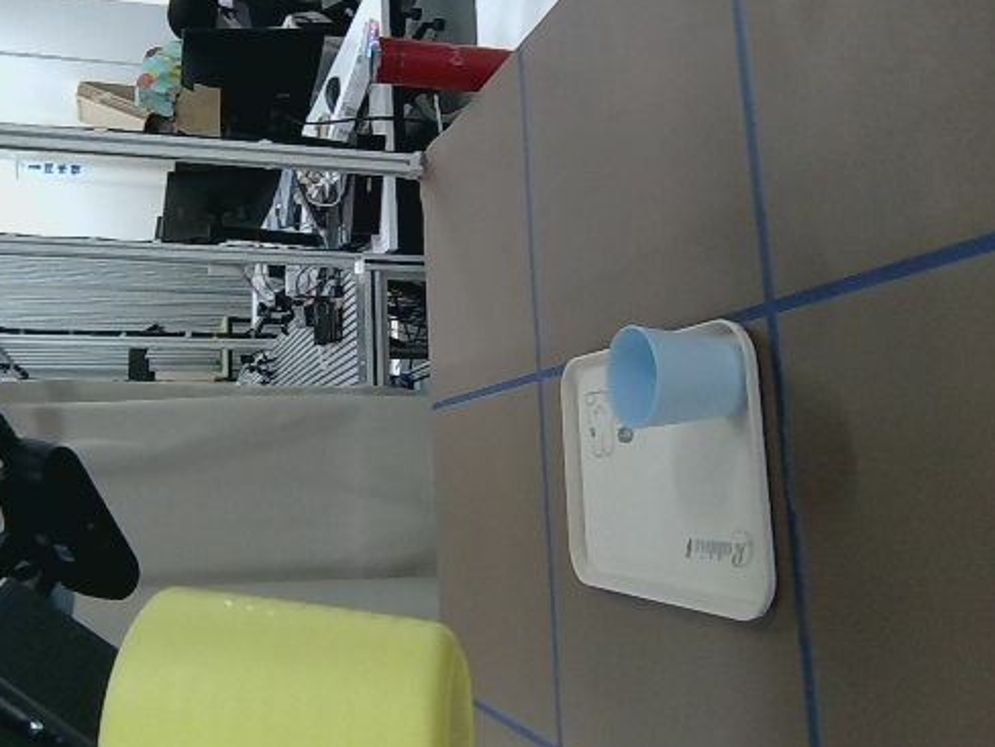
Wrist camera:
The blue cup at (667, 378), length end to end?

99 millimeters

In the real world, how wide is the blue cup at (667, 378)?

65 millimeters

